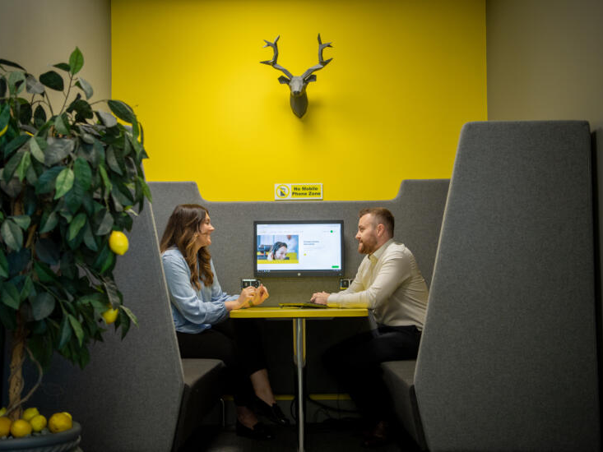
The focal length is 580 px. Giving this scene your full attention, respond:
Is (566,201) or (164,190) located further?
(164,190)

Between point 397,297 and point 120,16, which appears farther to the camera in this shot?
point 120,16

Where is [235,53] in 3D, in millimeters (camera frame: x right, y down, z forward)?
(-435, -1143, 3850)

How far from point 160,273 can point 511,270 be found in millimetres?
1247

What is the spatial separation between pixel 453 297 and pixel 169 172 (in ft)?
7.45

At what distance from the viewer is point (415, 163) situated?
3769 mm

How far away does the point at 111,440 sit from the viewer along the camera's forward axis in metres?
1.98

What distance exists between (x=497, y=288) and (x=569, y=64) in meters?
1.13

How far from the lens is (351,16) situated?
3856 millimetres

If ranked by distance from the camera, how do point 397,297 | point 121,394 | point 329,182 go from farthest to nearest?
point 329,182, point 397,297, point 121,394

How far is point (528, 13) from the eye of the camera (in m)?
3.09

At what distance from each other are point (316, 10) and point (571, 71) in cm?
187

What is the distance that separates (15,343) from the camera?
1.60 m

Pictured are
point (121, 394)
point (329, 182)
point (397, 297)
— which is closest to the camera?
point (121, 394)

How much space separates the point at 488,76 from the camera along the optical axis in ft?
12.4

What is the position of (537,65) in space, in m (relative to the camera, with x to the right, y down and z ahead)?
(1.19, -0.81, 2.94)

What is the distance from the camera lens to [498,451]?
6.68 ft

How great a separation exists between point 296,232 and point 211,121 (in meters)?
1.05

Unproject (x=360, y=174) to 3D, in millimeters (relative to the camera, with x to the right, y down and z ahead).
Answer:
(381, -331, 3761)

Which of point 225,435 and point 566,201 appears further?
point 225,435

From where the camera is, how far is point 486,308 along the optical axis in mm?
2095

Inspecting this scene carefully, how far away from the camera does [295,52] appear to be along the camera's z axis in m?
3.83

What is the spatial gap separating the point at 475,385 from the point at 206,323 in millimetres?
1264
